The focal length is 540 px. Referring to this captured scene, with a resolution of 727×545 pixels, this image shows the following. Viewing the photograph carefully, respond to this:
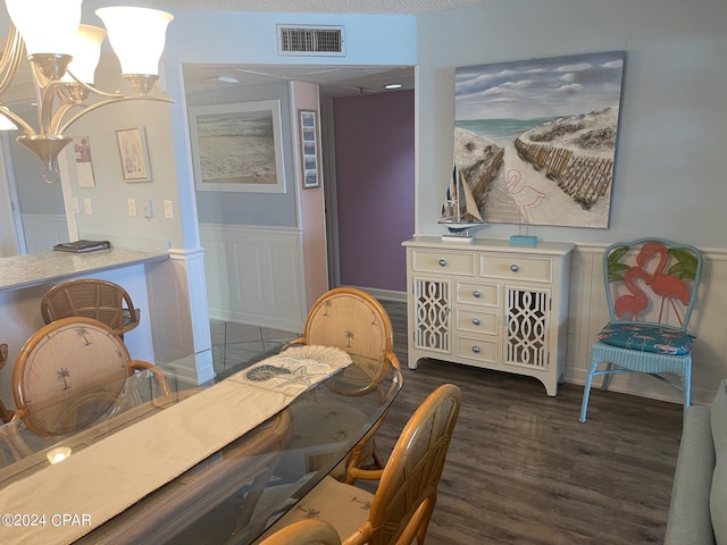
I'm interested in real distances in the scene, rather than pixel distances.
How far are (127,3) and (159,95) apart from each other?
0.51 metres

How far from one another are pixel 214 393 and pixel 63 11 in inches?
46.7

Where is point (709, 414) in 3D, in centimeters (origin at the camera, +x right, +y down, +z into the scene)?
(113, 46, 176)

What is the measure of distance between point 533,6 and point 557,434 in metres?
2.47

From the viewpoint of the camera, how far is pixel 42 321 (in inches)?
126

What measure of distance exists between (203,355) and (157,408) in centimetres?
51

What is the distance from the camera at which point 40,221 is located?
5.96 metres

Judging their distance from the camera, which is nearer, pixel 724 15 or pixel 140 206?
pixel 724 15

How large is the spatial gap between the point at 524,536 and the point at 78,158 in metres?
3.75

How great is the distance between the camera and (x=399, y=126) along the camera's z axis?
523cm

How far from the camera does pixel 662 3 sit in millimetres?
2889

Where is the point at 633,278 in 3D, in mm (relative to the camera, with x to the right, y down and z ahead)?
(1575, 36, 3160)

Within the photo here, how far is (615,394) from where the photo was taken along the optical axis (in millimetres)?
3314

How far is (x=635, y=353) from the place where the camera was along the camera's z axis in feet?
9.14

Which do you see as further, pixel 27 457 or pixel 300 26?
pixel 300 26

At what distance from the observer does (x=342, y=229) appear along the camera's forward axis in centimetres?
584

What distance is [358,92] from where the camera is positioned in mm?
5141

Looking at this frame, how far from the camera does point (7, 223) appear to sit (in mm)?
6109

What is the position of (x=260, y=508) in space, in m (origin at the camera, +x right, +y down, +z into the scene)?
(-0.26, 0.59, 1.35)

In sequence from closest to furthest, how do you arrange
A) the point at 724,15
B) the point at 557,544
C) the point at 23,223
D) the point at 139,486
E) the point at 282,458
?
the point at 139,486
the point at 282,458
the point at 557,544
the point at 724,15
the point at 23,223

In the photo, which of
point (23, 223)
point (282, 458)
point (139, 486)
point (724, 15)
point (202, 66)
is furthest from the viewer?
point (23, 223)

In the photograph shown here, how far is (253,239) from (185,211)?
1323mm

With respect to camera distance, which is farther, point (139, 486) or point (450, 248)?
point (450, 248)
